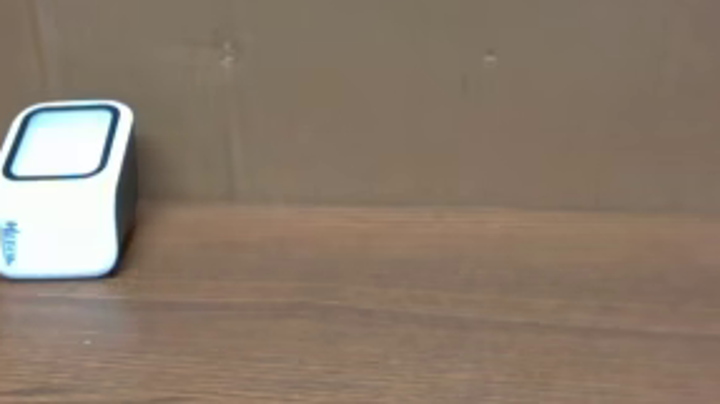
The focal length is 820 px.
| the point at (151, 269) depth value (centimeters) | 54.6 |
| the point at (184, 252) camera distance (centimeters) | 57.0 |
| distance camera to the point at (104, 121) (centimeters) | 57.2 |
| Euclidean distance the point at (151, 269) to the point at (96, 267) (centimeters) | 3.8 |
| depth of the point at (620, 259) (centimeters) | 55.5 |
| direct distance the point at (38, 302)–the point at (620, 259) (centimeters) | 38.2 |
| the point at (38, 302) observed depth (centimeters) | 50.3 |
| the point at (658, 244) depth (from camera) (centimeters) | 57.4 |
